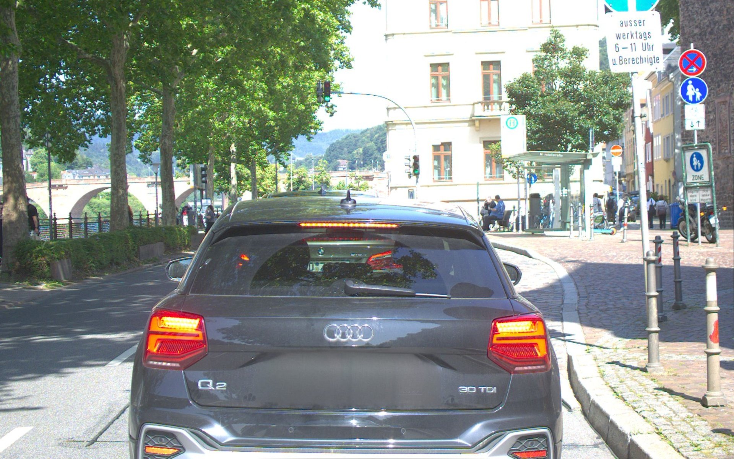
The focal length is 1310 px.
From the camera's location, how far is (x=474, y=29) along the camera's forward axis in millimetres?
68578

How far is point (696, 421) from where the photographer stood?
774cm

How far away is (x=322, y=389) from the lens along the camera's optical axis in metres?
5.07

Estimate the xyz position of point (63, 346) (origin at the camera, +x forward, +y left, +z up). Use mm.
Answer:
(14063, 3229, -1298)

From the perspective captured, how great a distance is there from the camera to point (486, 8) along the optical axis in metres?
68.6

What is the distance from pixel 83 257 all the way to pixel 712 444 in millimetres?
22568

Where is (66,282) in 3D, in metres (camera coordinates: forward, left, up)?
(25.92, 5.90, -1.14)

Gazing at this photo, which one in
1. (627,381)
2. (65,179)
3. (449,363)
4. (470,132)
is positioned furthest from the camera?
(470,132)

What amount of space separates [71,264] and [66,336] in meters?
12.1

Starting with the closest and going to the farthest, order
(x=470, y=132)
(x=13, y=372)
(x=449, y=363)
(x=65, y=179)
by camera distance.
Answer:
(x=449, y=363)
(x=13, y=372)
(x=65, y=179)
(x=470, y=132)

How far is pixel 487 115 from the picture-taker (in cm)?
6753

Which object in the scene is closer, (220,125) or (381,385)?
(381,385)

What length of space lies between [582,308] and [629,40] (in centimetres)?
567

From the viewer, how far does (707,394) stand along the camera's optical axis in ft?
28.3

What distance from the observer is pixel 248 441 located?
16.0 feet

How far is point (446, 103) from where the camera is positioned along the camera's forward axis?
6884 cm

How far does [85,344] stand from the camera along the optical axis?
14170mm

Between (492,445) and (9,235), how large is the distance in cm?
2958

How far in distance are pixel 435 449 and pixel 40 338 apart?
11021mm

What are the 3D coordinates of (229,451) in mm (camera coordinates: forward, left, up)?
(4851, 500, -835)

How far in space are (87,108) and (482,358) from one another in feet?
150

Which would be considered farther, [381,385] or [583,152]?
[583,152]
